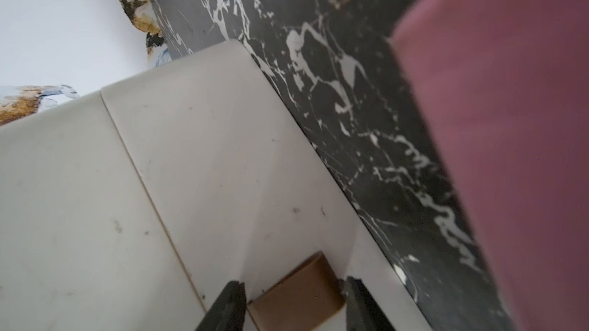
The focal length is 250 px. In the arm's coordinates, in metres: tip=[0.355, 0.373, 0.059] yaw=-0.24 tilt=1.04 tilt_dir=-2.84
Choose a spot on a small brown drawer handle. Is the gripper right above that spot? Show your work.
Small brown drawer handle: at (296, 304)
Spot straight below the gripper: (380, 225)
Error right in the picture ≈ 0.001 m
Error up in the picture ≈ -0.009 m
Picture right, in the arm's axes = (cos(yaw), sin(yaw)) = (cos(-0.24), sin(-0.24)) = (0.971, -0.238)
Picture up, in the arm's axes = (-sin(yaw), cos(yaw)) = (0.238, 0.971)
Move = error right * picture right + error up * picture up = 0.001 * (0.971, -0.238) + (-0.009) * (0.238, 0.971) = (-0.001, -0.009) m
New position = tip + move = (0.355, 0.373) + (-0.001, -0.009) = (0.354, 0.364) m
Distance to move = sqrt((-0.001)^2 + (-0.009)^2) = 0.009 m
Lined up (within 0.02 m)? 0.009 < 0.02, so yes
